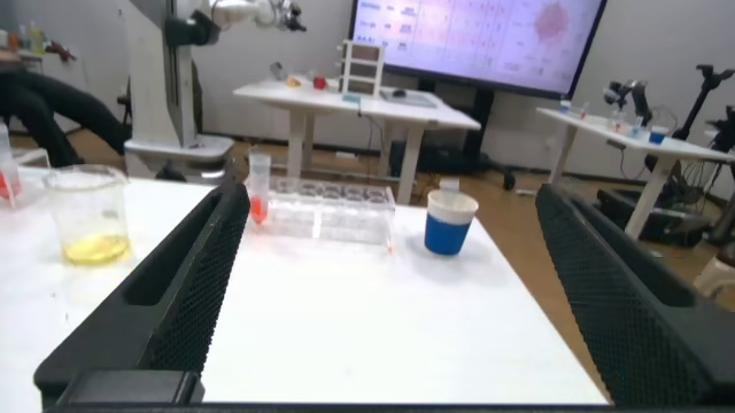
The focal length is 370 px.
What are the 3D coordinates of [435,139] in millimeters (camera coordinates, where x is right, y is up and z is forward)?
(670, 667, 3486)

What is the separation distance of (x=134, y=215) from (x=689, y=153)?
245.7 centimetres

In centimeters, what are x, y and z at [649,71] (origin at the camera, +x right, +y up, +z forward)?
(241.7, 117.8, 312.2)

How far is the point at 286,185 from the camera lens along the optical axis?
622mm

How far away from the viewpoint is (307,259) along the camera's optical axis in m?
0.549

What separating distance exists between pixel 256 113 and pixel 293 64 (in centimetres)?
56.9

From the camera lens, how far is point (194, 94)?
2922mm

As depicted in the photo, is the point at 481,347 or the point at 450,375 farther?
the point at 481,347

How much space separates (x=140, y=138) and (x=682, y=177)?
3599 millimetres

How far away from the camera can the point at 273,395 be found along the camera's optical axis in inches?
13.34

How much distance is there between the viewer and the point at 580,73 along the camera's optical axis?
3.006 m

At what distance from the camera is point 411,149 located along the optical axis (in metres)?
1.935

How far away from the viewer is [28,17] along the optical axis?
3013 mm

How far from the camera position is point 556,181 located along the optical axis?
3.074 metres

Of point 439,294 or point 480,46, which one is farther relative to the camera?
point 480,46

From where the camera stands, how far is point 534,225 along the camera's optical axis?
2594 millimetres

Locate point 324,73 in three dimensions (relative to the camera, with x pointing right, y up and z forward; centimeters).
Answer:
(-35.7, 122.8, 334.1)

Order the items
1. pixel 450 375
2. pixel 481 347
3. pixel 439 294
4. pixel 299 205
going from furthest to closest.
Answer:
pixel 299 205 → pixel 439 294 → pixel 481 347 → pixel 450 375

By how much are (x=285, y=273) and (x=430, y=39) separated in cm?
283.7

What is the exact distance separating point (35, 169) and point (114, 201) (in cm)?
36.9

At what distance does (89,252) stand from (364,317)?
35.7cm

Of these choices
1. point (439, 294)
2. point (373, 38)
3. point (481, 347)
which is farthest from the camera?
point (373, 38)

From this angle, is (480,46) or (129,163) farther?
(480,46)
